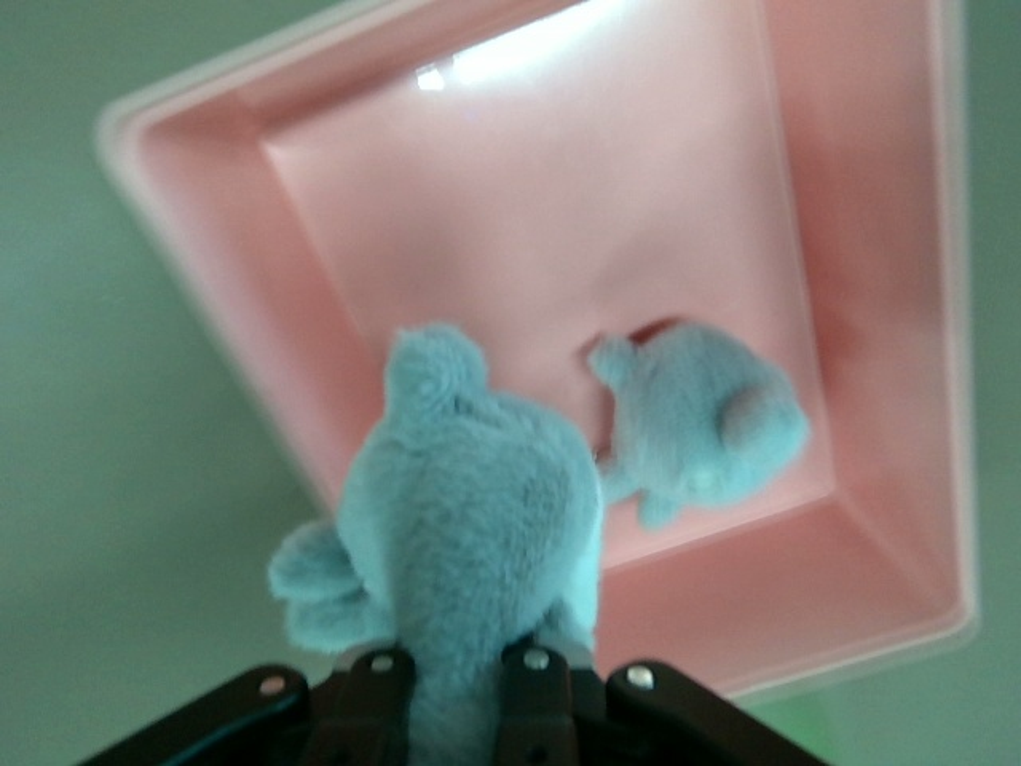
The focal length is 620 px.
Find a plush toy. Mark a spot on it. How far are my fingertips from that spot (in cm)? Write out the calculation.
Where the fingertips would meet: at (473, 610), depth ≈ 16.4 cm
Plush toy: at (710, 422), depth ≈ 25.9 cm
Ahead = object depth - fingertip depth = 25.9 - 16.4 = 9.5 cm
Right of the fingertips ≈ 9.3 cm
Down from the fingertips ≈ -4.4 cm
Total distance = √(ahead² + right² + down²) = √(9.5² + 9.3² + (-4.4)²) = 14.0 cm
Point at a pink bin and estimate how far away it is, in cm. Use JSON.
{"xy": [540, 174], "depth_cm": 27.7}
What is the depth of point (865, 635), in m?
0.297
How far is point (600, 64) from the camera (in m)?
0.258
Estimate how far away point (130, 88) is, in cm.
25.2
